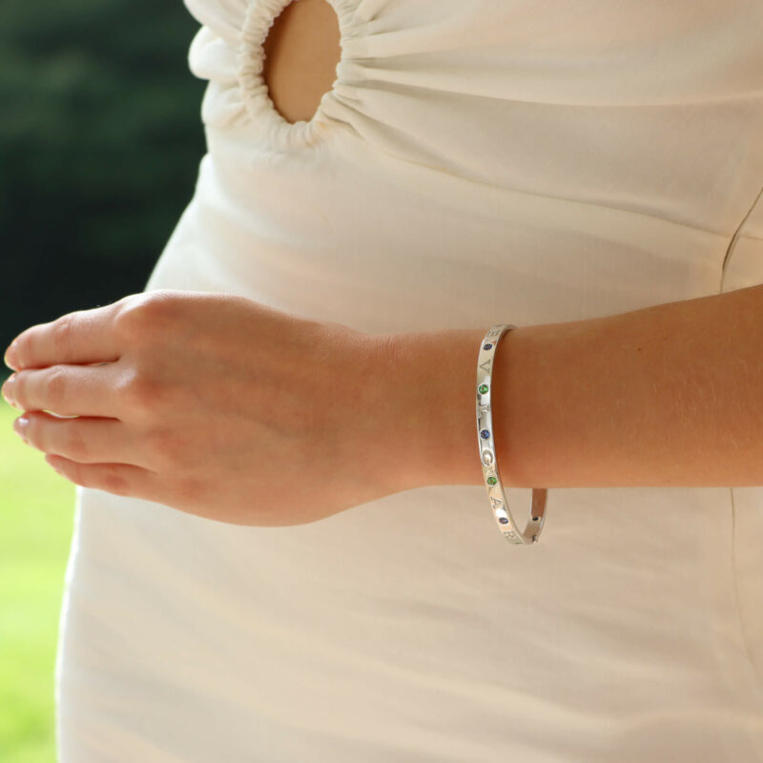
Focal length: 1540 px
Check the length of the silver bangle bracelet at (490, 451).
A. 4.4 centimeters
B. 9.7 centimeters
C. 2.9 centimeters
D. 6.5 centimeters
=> D.
